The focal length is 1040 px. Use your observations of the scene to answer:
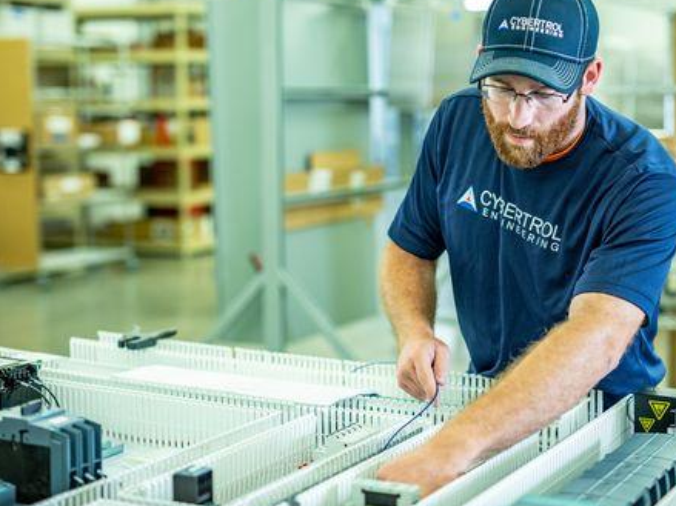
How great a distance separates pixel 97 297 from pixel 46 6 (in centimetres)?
267

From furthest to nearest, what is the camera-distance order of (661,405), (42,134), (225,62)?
(42,134) → (225,62) → (661,405)

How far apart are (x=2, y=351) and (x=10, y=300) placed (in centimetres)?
608

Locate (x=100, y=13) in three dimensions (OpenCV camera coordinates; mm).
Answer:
(-2276, -2309, 10066)

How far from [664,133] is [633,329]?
136 inches

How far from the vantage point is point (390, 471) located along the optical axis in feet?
4.22

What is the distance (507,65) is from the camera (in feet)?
5.45

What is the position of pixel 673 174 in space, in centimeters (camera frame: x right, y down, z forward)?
(58, -14, 177)

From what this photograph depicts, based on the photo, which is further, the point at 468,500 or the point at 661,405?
the point at 661,405

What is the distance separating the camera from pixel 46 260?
28.8 feet

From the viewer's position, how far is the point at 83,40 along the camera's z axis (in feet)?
29.2

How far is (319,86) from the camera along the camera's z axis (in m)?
5.55

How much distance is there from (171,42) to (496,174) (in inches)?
331

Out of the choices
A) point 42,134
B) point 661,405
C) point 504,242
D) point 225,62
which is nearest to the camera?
point 661,405

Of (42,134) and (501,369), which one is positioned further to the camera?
(42,134)

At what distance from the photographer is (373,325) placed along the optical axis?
6.83 meters

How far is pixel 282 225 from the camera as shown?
500 centimetres

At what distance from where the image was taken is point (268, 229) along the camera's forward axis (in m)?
5.01

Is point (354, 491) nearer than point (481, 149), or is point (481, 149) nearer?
point (354, 491)

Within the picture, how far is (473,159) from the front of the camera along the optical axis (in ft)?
6.57

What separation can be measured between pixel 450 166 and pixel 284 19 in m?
3.33

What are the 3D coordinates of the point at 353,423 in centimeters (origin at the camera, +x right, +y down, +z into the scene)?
(2, 26, 159)

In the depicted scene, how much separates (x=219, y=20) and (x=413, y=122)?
1601 millimetres
